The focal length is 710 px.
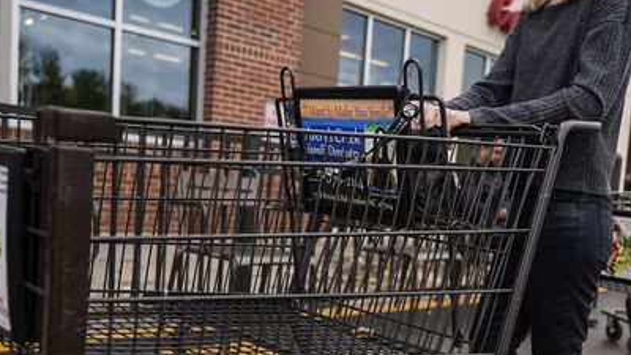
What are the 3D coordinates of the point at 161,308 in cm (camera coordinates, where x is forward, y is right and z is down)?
(171, -36, 31)

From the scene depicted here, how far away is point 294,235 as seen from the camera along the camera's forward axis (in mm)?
1636

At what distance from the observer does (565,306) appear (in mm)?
2098

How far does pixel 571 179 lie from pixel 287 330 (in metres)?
0.97

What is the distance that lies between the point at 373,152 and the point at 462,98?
80 cm

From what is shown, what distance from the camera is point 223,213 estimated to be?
88.8 inches

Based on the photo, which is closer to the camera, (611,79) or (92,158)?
(92,158)

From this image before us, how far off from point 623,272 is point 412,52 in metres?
9.01

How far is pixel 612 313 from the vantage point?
5368 mm

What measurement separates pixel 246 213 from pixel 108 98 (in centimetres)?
685

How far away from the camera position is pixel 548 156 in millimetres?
1957

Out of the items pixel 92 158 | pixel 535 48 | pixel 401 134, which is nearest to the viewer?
pixel 92 158

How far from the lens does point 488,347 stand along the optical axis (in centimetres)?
201

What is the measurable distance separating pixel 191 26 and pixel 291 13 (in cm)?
131

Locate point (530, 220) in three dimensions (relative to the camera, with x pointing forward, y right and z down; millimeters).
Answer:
(1968, 620, 120)

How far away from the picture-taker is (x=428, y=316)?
208 cm

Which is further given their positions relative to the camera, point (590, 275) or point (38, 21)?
point (38, 21)

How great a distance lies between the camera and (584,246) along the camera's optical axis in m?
2.07

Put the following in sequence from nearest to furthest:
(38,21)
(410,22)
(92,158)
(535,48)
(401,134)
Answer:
1. (92,158)
2. (401,134)
3. (535,48)
4. (38,21)
5. (410,22)

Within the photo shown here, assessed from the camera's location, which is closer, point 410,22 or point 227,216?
point 227,216

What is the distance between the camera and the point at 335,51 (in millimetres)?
10291

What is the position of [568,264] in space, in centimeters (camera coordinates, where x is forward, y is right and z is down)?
(207, 78, 26)

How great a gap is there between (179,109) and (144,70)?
62 cm
